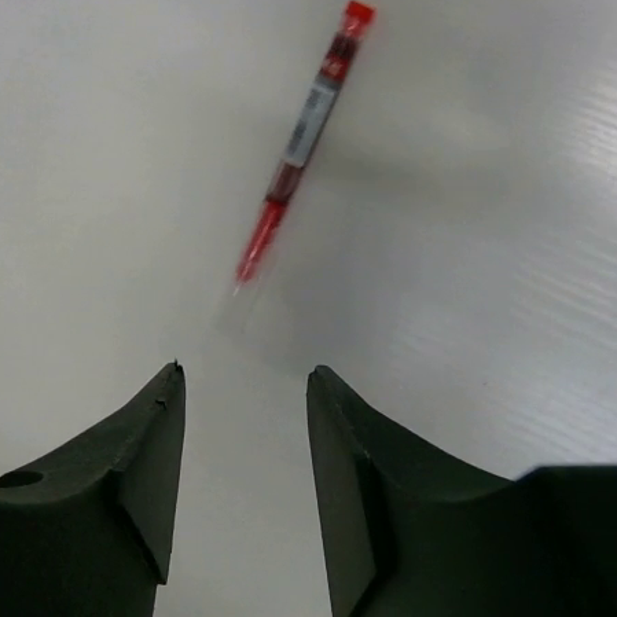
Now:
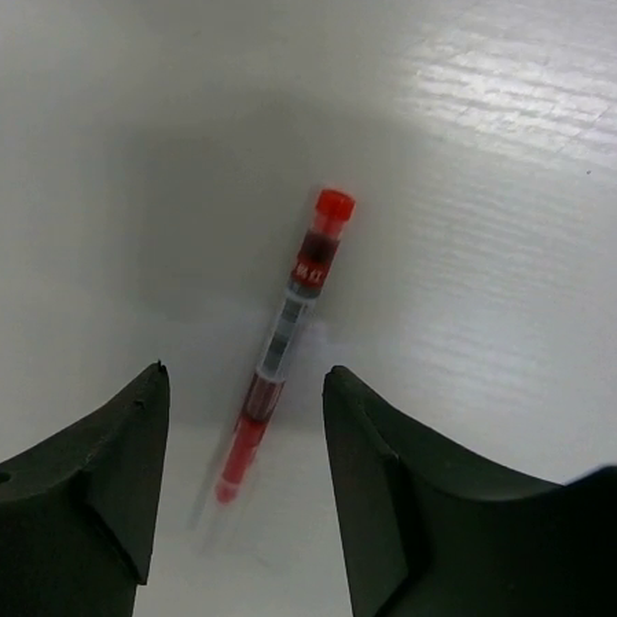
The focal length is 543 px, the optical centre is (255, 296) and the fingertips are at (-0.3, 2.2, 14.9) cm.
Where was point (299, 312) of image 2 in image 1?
[318, 100]
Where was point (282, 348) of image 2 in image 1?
[300, 135]
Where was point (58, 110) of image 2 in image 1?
out of view
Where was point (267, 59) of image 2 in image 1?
out of view
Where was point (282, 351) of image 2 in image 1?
[301, 135]
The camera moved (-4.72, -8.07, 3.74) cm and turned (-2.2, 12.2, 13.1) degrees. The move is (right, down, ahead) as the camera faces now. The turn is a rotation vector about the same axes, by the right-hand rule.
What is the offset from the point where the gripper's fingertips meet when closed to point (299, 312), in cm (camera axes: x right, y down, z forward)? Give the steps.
Match in image 1: (318, 100)
Lens distortion: small
Corrected for the turn = (318, 100) rotated by (2.2, -12.2, -13.1) degrees = (153, 79)
Shift in y = 79 - 312 = -233 px
Pixels from centre = 79 - 296 = -217 px
Depth = (focal length × move down - pixels from centre × move ahead) / shift = (543 × (-8.07) - (-217) × 3.74) / (-233) = (-4382.01 - (-811.58)) / (-233) = -3570.43 / (-233) = 15.3 cm
Right of the camera = (x - centre x) × depth / focal length = (299 - 255) × 15.3 / 543 = 1.2 cm
Down from the camera = (y - centre y) × depth / focal length = (312 - 296) × 15.3 / 543 = 0.5 cm
From the fingertips = (right, down, depth) - fingertips = (1.2, 0.5, 15.3) - (-0.3, 2.2, 14.9) = (1.5, -1.7, 0.4) cm
Between the fingers? no
